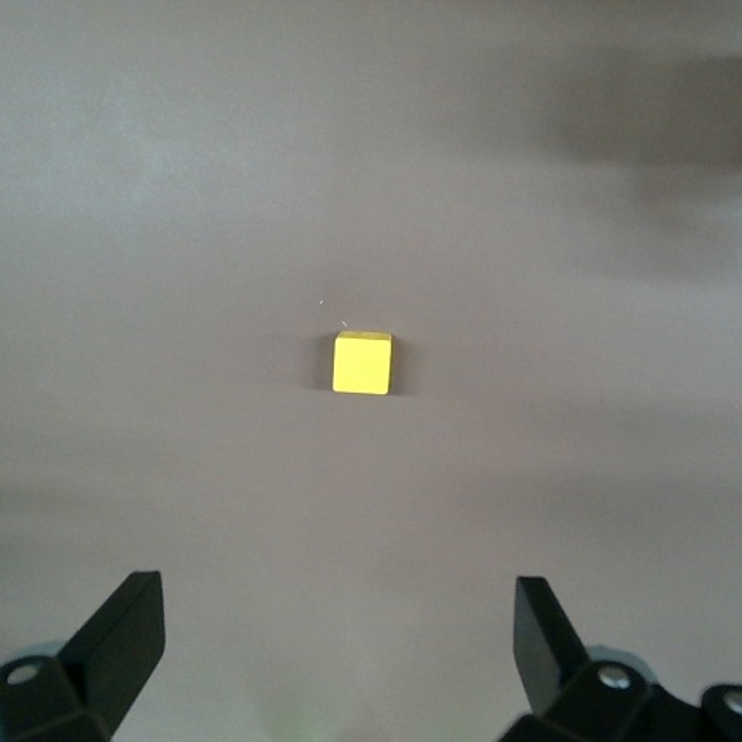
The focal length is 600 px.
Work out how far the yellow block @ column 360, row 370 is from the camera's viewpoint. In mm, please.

~533 mm

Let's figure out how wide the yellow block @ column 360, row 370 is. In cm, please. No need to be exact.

~5 cm

